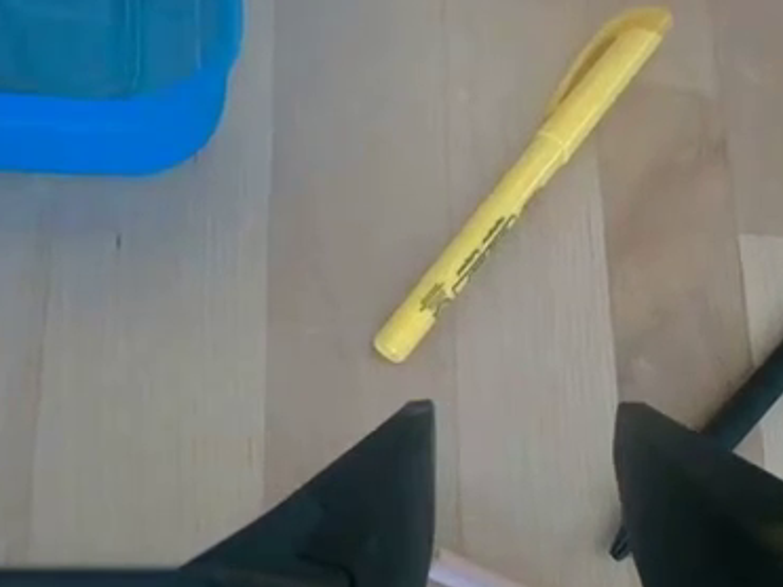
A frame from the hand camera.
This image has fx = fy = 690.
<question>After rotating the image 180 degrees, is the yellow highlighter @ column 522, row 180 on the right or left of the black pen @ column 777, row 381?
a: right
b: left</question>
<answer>a</answer>
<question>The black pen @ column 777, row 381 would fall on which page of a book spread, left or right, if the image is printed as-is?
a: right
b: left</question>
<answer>a</answer>
